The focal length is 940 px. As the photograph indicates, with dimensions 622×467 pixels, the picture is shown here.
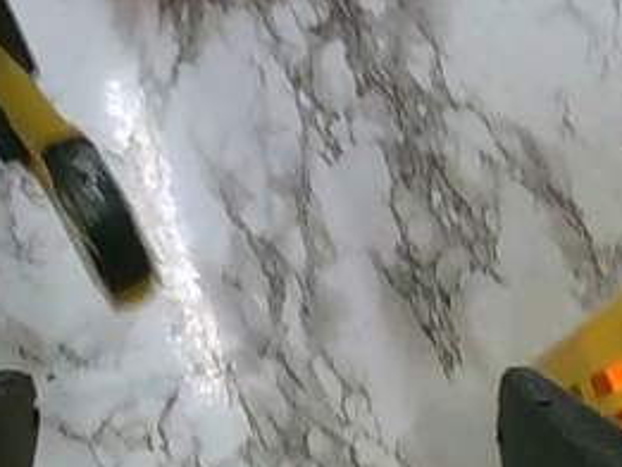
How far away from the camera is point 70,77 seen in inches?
18.59

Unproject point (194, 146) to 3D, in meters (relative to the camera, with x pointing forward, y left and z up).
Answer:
(0.472, 0.059, 0.043)

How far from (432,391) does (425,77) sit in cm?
16.7

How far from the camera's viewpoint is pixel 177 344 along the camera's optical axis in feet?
1.457

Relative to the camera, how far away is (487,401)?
18.08 inches

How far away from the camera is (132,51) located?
0.481 meters

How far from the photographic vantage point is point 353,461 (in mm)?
442

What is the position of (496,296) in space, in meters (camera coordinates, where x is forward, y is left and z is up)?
(0.475, -0.094, -0.032)

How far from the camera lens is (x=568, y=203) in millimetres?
495

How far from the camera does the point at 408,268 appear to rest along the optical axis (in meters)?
0.472

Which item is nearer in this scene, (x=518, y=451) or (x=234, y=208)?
(x=518, y=451)

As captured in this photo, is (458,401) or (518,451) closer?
(518,451)

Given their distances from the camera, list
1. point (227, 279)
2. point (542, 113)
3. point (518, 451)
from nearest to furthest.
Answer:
point (518, 451) → point (227, 279) → point (542, 113)

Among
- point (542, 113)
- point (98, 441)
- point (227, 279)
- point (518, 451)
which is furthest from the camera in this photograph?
point (542, 113)

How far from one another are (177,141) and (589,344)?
231 millimetres

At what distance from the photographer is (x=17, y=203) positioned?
451mm

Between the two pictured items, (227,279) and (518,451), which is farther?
(227,279)

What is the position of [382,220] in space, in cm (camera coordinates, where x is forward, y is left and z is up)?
(47.6, -3.6, 0.6)

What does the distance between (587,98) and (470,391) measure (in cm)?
17.6

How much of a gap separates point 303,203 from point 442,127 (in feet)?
0.283

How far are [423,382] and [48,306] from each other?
0.602 feet

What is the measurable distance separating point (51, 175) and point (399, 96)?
1.139 feet

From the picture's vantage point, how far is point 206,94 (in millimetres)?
480
